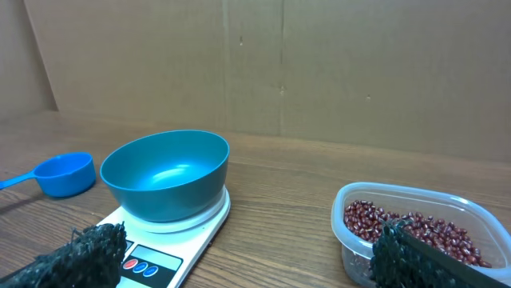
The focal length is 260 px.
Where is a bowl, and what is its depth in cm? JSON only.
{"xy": [164, 172], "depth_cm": 42.0}
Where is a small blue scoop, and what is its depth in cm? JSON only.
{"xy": [65, 180], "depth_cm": 42.2}
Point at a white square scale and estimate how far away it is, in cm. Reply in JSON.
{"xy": [165, 248], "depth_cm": 30.7}
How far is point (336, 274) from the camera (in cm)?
29.2
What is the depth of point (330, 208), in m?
0.40
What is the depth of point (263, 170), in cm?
50.9
